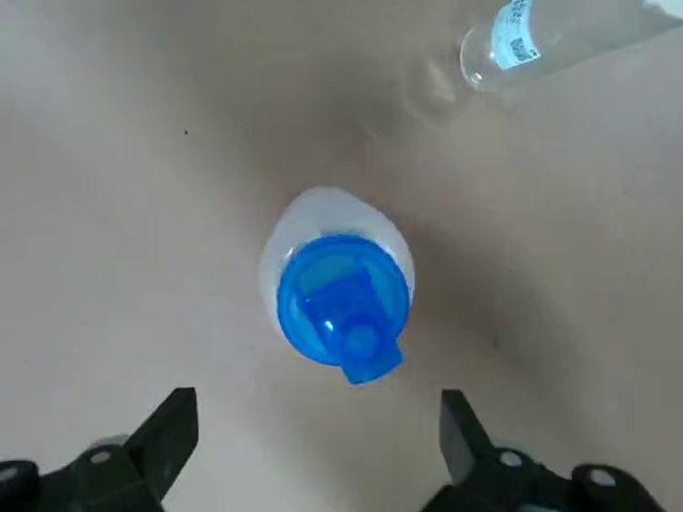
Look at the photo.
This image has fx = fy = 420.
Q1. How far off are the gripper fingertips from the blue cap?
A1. Approx. 4.5 cm.

